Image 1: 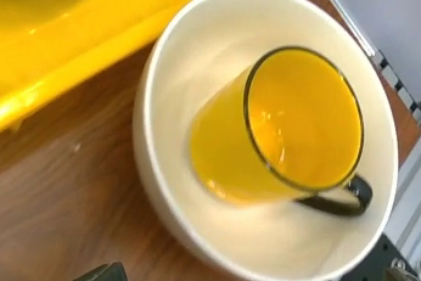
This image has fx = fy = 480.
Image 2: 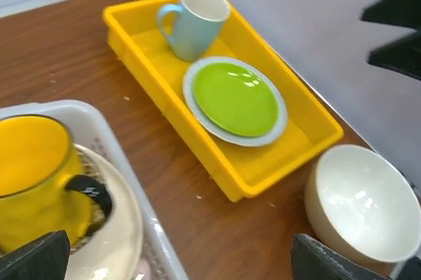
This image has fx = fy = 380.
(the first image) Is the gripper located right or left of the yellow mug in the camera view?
Left.
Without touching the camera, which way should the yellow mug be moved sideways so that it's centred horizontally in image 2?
Right.
